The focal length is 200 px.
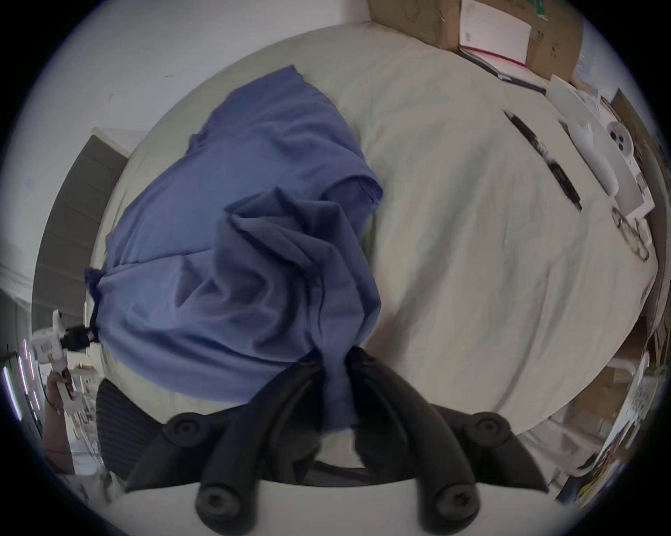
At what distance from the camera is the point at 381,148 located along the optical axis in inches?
5.86

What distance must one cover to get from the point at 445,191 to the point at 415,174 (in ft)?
0.087

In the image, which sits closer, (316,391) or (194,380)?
(316,391)

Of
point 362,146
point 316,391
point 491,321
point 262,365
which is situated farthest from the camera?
point 362,146

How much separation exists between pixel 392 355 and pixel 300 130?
19.1 cm

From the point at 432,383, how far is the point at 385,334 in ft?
0.154

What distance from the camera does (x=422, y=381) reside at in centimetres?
10.6

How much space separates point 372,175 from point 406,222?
0.040 metres

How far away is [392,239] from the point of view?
12.8cm

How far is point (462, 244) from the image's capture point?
4.58 inches

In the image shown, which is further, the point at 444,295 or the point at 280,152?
the point at 280,152

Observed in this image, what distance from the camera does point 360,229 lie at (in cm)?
13.2

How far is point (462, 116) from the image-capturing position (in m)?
0.141

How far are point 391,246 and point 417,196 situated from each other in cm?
4.5

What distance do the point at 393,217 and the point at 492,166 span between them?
0.366 ft

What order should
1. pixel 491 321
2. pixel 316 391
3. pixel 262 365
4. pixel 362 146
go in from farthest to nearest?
pixel 362 146
pixel 262 365
pixel 491 321
pixel 316 391

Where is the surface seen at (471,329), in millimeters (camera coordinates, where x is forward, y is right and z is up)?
(104, 87, -40)

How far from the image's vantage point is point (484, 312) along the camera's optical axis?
0.104m

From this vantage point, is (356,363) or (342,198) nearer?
(356,363)

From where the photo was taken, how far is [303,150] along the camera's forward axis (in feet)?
0.463

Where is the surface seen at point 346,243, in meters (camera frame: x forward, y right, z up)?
(0.121, 0.007, 0.015)

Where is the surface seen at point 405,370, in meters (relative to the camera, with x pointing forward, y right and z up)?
(0.109, 0.044, -0.064)

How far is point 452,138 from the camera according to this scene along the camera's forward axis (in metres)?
0.137
